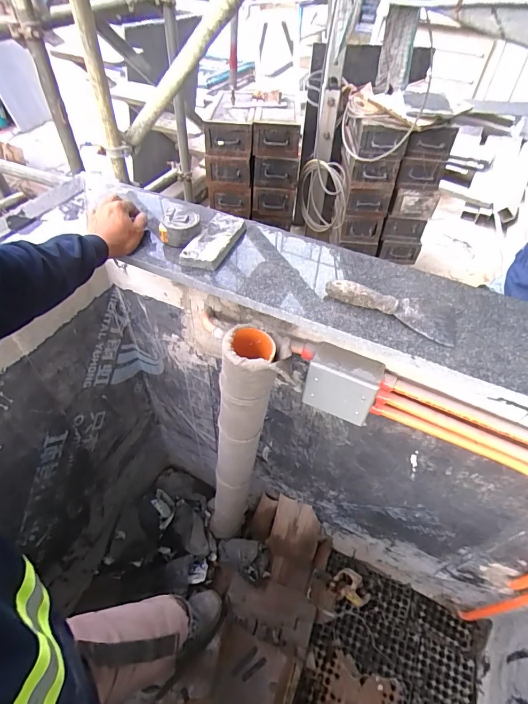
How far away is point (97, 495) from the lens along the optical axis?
1102 millimetres

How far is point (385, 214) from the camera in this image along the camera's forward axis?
1979mm

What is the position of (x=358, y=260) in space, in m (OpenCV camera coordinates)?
(0.169, -0.164, 0.673)

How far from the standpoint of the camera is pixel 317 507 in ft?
3.84

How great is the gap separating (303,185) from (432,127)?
625 millimetres

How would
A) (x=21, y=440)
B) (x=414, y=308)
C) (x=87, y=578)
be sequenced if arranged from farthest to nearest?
1. (x=87, y=578)
2. (x=21, y=440)
3. (x=414, y=308)

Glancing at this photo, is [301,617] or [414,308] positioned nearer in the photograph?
[414,308]

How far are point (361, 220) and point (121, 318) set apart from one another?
1.54m

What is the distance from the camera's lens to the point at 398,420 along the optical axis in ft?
2.21

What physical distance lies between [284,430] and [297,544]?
57.2 centimetres

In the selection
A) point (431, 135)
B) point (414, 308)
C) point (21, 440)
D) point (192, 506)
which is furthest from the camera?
point (431, 135)

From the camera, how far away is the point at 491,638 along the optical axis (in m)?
1.15

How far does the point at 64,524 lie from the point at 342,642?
3.078ft

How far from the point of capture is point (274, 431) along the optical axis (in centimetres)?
96.5

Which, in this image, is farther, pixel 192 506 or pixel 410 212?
pixel 410 212

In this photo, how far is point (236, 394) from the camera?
2.116ft

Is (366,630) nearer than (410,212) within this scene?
Yes

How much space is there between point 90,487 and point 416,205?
6.339ft

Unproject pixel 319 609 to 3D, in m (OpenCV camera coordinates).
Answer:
(0.185, 0.856, 1.252)

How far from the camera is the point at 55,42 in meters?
1.89

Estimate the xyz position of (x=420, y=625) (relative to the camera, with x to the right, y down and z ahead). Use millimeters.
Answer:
(513, 896, 1235)

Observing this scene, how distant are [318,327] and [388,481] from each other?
510 millimetres

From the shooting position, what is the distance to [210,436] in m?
1.17
